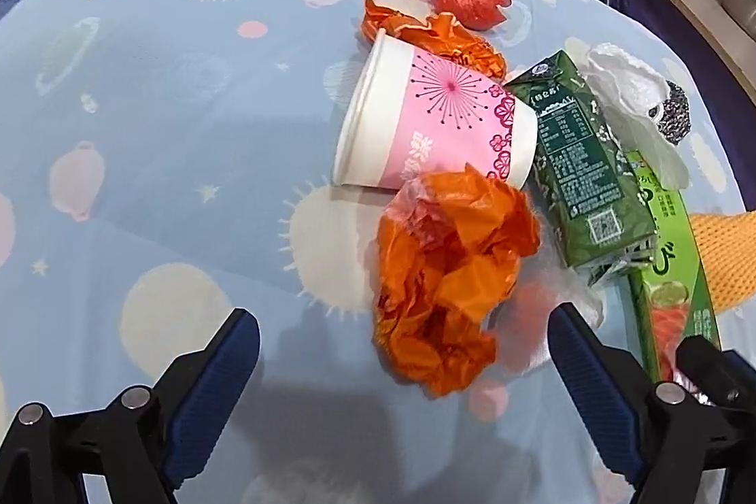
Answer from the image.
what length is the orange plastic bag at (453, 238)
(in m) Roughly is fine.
0.08 m
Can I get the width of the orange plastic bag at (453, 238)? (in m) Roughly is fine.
0.05 m
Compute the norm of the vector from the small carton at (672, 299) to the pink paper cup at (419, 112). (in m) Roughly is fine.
0.16 m
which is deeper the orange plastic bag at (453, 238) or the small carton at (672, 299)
the small carton
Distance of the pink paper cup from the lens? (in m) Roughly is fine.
0.17 m
